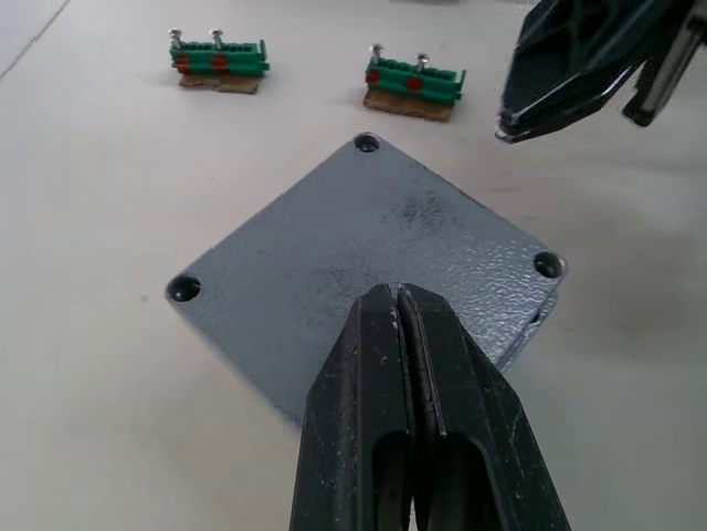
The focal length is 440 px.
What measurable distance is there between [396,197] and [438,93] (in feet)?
0.369

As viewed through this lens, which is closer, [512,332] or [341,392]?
[341,392]

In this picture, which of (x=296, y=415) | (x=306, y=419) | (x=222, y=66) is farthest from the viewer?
(x=222, y=66)

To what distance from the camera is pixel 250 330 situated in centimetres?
10.1

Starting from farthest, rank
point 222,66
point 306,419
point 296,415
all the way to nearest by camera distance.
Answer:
point 222,66
point 296,415
point 306,419

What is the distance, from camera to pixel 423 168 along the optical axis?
129 mm

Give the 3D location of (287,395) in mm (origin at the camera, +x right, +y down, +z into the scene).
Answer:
(-15, 30, 99)

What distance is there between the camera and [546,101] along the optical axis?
110 mm

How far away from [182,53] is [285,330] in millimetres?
178

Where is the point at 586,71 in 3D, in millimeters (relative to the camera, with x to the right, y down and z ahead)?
(54, -45, 100)

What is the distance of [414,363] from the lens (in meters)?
0.069

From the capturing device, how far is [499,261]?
4.45 inches

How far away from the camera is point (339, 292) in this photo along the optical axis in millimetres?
107

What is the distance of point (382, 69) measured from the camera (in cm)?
21.0

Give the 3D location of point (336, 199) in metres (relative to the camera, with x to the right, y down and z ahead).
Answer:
(-0.005, -0.018, 0.123)

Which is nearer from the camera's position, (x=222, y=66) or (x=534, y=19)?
(x=534, y=19)

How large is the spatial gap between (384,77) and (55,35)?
203mm

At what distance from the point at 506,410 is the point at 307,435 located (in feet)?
0.094

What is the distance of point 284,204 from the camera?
12.2 centimetres

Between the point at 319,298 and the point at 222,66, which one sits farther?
the point at 222,66

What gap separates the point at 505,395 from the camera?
0.065m

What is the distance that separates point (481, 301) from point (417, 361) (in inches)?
1.73

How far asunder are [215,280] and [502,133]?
0.093 metres
